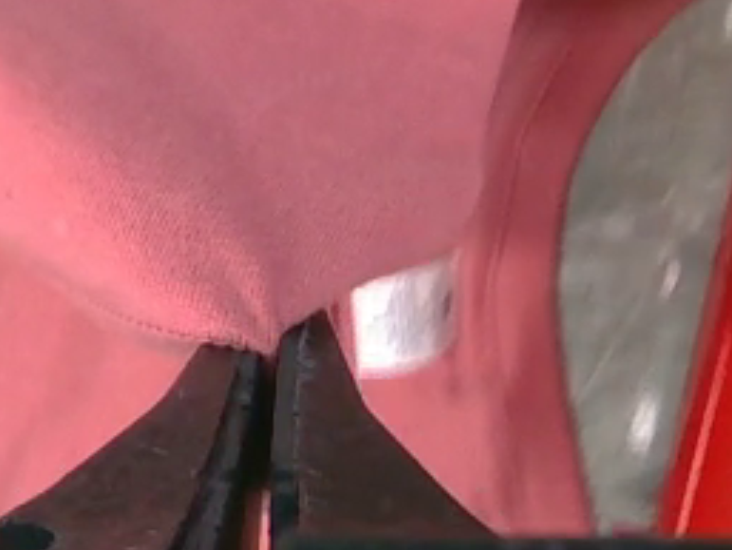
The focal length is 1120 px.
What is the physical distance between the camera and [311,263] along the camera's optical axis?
0.487 ft

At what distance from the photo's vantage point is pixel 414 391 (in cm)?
30.7

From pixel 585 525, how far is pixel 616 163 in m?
0.100

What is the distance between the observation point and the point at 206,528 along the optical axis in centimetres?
7.9

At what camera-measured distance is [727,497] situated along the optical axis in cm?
23.0

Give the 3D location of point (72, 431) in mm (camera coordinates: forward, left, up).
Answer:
(314, 82, -43)

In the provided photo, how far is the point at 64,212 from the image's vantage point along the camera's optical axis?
0.167 metres

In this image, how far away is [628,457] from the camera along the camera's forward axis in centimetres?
31.0

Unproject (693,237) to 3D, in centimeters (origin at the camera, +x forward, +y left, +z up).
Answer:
(29.4, -8.5, 1.0)

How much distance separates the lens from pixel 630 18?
28.0 cm

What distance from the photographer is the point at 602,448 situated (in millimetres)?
310

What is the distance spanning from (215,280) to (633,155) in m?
0.173

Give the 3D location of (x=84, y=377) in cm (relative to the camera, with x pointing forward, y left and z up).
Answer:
(31.0, 7.8, -2.8)

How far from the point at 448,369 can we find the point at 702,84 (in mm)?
99

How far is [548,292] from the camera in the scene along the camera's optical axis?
0.298 metres
